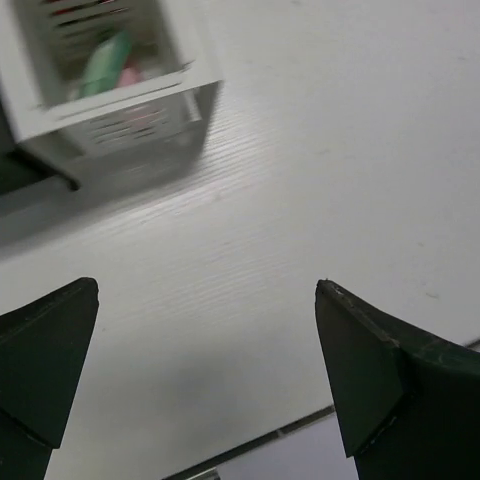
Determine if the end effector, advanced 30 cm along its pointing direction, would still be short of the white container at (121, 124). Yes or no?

No

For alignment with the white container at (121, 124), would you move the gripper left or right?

Looks like left.

